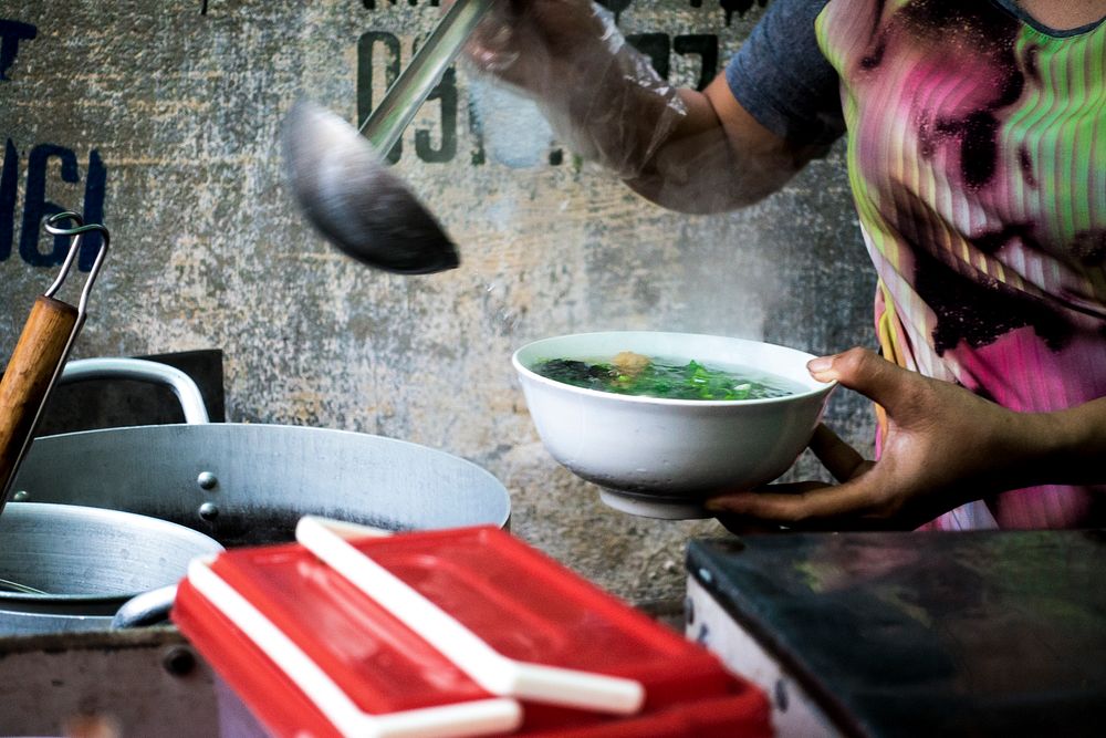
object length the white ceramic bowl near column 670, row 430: 18 centimetres.
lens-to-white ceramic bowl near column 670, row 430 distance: 93 centimetres.
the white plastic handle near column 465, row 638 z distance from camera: 61 centimetres.
